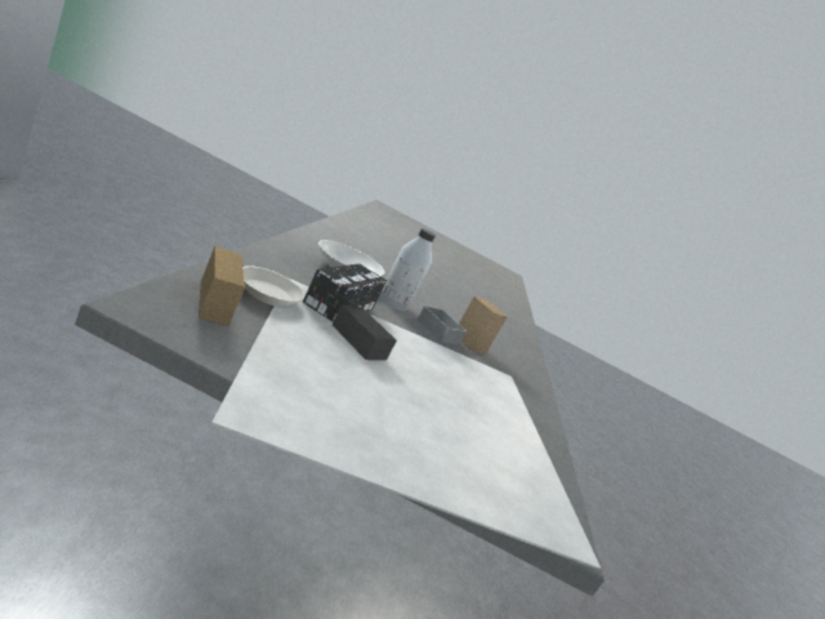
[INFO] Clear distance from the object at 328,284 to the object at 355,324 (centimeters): 0.8cm
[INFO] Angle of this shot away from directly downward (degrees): 73 degrees
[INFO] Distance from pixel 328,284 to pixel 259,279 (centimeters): 10.3cm
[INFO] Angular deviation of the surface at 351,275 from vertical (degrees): 90 degrees
